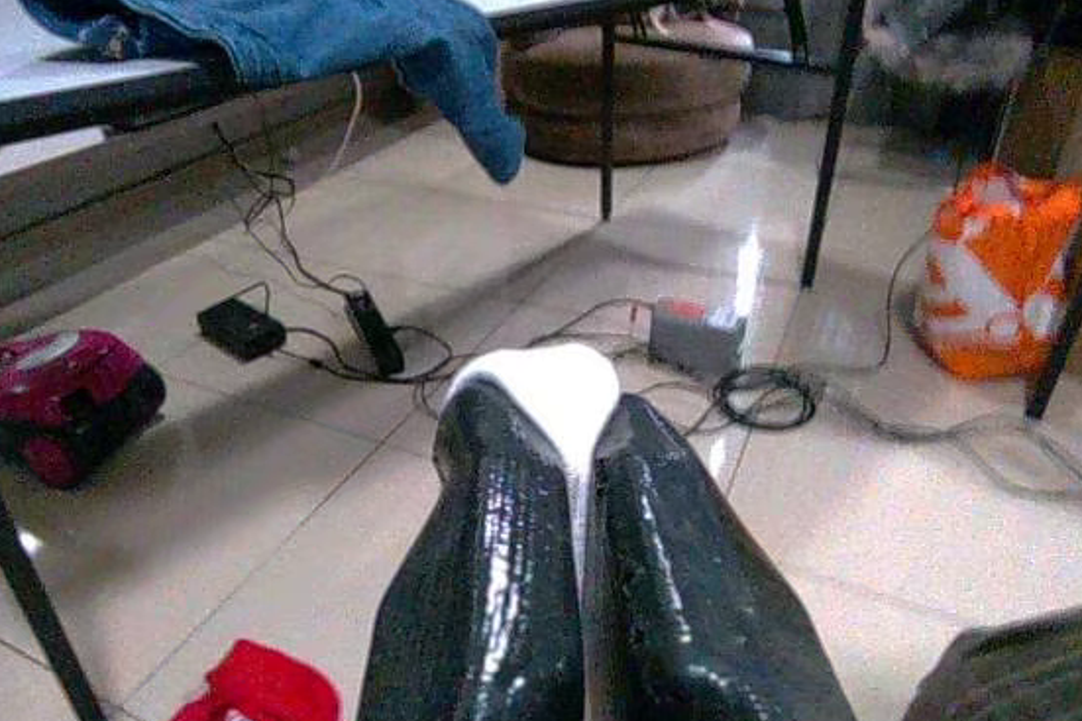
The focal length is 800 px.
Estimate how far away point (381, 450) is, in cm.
121.0
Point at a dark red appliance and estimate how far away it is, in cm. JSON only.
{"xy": [59, 401], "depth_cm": 112.5}
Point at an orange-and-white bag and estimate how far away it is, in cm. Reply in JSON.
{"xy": [978, 274], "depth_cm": 120.1}
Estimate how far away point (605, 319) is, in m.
1.490
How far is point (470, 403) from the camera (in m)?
0.086
